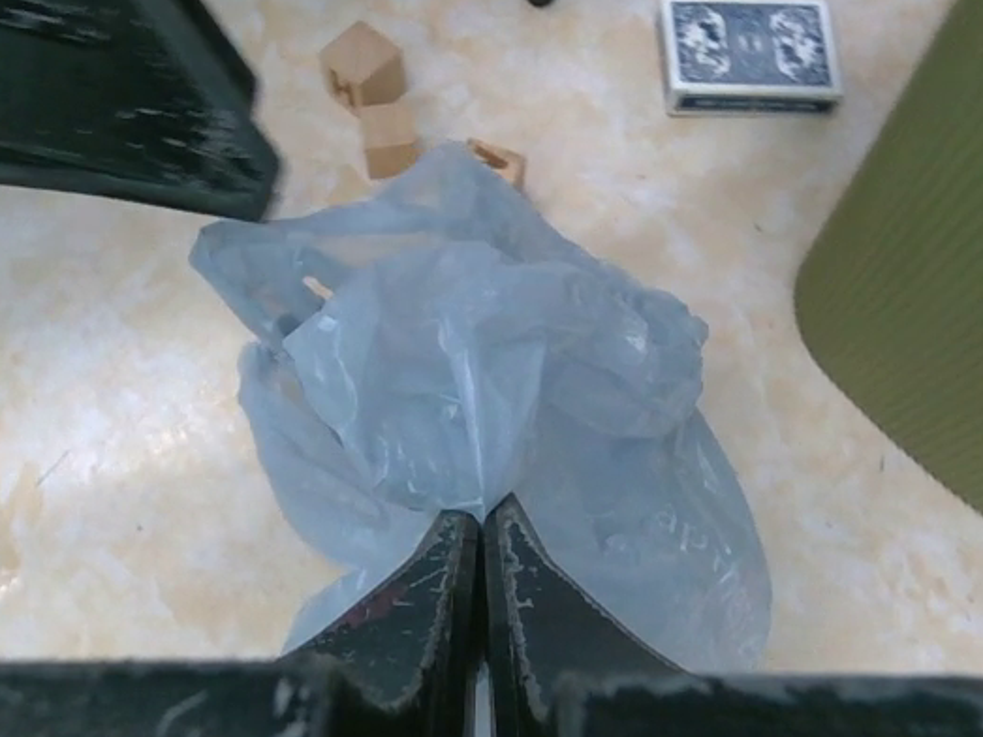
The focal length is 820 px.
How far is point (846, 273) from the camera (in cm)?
33.3
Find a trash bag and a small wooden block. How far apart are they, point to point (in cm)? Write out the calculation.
Trash bag: at (468, 369), depth ≈ 13.1 cm
Small wooden block: at (363, 68), depth ≈ 39.7 cm
Offset across the image ≈ 16.8 cm
Depth offset = 39.7 - 13.1 = 26.6 cm
Total distance = √(offset across the image² + depth offset²) = √(16.8² + 26.6²) = 31.5 cm
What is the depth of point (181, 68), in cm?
12.4
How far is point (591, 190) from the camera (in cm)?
41.1
